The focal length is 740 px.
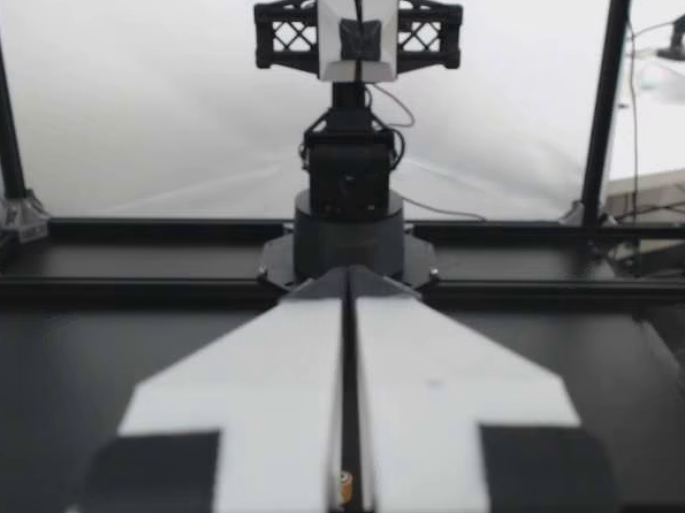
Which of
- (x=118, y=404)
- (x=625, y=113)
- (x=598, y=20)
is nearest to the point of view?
(x=118, y=404)

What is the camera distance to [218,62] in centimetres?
92.5

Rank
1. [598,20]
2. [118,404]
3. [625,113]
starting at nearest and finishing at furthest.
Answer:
[118,404]
[598,20]
[625,113]

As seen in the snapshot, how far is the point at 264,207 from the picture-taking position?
1013 millimetres

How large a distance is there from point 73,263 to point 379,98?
42.7 centimetres

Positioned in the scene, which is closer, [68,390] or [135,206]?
[68,390]

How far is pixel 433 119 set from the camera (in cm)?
94.7

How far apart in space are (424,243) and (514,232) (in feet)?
0.414

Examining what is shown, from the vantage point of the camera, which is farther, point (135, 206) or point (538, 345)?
point (135, 206)

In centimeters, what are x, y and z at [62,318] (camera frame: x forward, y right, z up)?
(76.5, -28.8, -6.4)

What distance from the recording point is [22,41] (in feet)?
2.961

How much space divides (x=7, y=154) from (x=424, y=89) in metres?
0.532

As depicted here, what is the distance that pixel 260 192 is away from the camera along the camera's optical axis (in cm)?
100.4

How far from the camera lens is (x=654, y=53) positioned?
1.773m

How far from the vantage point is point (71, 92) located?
36.68 inches

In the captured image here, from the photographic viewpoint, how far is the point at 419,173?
0.981 metres

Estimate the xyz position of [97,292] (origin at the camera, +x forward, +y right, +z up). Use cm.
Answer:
(79.7, -26.4, -3.9)

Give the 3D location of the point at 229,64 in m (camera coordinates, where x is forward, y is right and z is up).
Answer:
(0.927, -0.142, 0.242)

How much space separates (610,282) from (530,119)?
261 mm

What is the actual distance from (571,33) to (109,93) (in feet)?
1.905

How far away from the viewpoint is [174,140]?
96.7cm

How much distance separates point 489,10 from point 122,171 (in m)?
0.515

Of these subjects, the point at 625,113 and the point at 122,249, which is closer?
the point at 122,249
